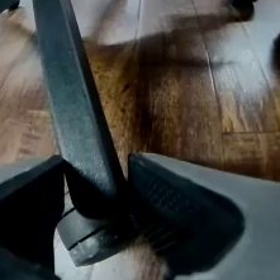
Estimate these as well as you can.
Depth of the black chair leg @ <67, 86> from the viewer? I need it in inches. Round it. roughly 4 inches
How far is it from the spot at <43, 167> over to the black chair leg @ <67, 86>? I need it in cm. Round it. roughly 5 centimetres
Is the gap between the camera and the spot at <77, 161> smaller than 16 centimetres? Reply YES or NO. YES
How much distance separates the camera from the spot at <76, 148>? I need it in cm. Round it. roughly 10 centimetres
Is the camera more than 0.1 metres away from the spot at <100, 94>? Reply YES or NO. YES
